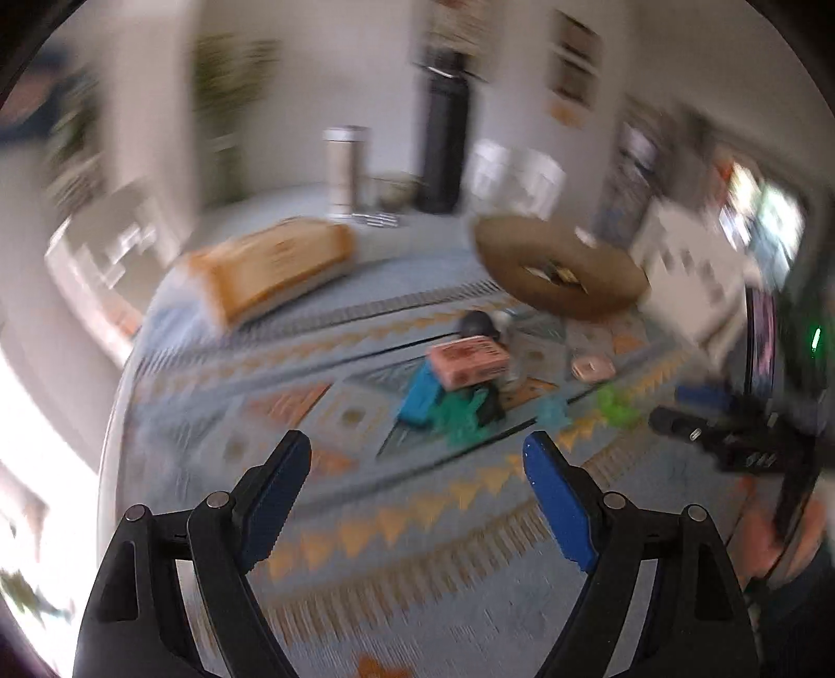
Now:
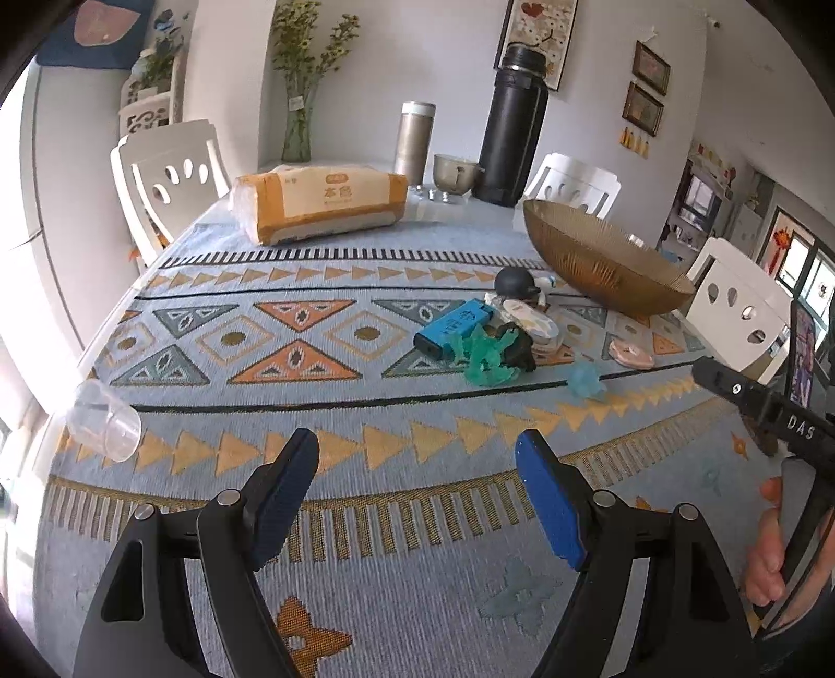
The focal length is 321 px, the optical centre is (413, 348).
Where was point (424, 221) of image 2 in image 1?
[374, 260]
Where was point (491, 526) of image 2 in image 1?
[493, 567]
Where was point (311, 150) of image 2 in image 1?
[245, 187]
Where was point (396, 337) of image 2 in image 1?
[379, 414]
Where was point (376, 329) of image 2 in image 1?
[358, 411]
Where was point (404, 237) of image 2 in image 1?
[359, 287]
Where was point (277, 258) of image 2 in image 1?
[246, 343]
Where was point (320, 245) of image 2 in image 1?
[282, 317]
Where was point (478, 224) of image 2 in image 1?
[427, 248]
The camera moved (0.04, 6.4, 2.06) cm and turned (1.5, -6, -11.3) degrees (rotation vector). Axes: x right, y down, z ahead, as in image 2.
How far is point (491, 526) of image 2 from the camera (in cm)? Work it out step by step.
Match in image 1: (493, 567)
Lens distortion: too large to triangulate
Depth by eye: about 13.5 cm
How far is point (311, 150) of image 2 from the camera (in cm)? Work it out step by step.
Match in image 1: (245, 187)
Lens distortion: too large to triangulate
Depth by eye: about 82.6 cm
